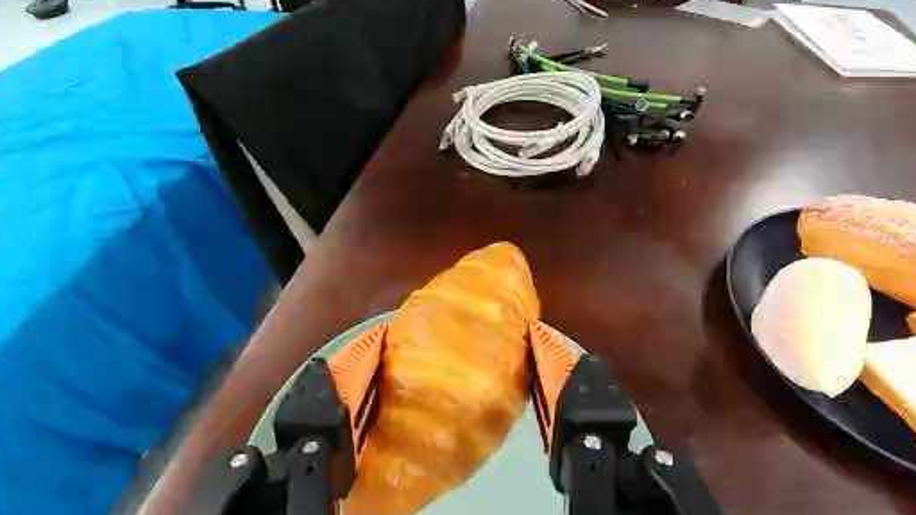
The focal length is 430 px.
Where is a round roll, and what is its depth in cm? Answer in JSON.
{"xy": [811, 328], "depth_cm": 28.0}
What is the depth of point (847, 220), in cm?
34.1
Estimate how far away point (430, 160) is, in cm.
50.6
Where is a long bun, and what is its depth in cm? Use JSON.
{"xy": [902, 253], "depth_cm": 31.1}
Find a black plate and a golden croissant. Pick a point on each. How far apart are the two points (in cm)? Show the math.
Black plate: at (754, 256), depth ~ 38.2 cm
Golden croissant: at (446, 379), depth ~ 15.4 cm
Gap in the image plane ~ 27.7 cm
Depth gap = 38.2 - 15.4 = 22.8 cm
Total distance = sqrt(gap in the image plane**2 + depth gap**2) = sqrt(27.7**2 + 22.8**2) = 35.9 cm
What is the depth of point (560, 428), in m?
0.13
